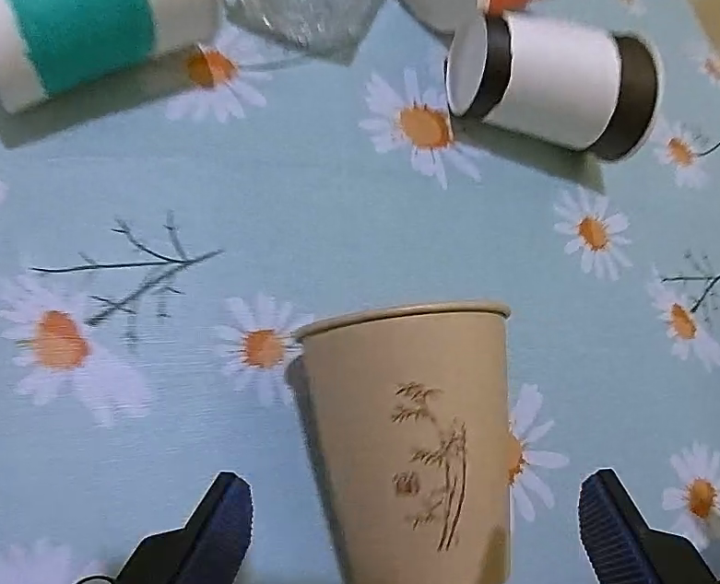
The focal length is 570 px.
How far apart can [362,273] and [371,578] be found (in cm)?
11.8

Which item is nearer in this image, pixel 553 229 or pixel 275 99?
pixel 275 99

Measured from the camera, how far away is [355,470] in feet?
0.518

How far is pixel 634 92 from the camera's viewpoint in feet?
0.784

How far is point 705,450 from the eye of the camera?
261 mm

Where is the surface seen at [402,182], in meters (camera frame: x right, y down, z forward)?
(0.018, -0.049, 0.251)

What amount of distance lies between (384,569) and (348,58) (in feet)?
0.748

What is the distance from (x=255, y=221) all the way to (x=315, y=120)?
5.9 centimetres

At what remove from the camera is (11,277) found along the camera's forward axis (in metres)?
0.181

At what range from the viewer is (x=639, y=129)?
248 millimetres

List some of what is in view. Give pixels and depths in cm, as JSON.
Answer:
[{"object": "tan cup", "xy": [411, 457], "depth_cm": 15.0}]

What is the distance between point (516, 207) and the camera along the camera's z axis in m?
0.270

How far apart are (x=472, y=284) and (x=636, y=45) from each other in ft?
0.494

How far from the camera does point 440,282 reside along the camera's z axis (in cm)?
24.0

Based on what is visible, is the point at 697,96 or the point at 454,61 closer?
the point at 454,61

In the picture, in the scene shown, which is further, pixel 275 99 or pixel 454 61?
pixel 454 61

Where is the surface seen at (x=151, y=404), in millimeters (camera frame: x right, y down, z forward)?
(-73, 38, 185)

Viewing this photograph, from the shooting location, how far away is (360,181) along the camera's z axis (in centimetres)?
24.4
